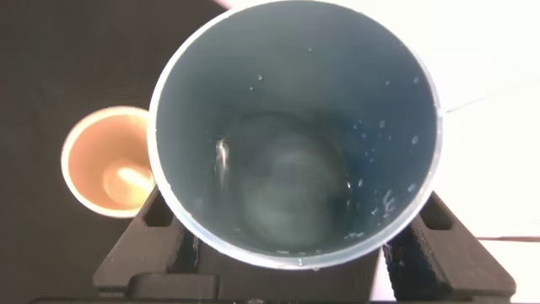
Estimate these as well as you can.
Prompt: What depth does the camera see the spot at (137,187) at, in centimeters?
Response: Maybe 28.3 centimeters.

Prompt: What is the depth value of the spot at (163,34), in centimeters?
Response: Somewhere near 33.8 centimeters.

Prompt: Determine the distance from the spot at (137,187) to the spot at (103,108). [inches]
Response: I'd say 3.6 inches.

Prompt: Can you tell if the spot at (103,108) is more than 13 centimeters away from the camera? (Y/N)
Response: Y

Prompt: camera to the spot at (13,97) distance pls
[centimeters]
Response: It's roughly 25.8 centimeters from the lens.

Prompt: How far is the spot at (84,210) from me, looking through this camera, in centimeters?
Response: I'd estimate 26.1 centimeters.

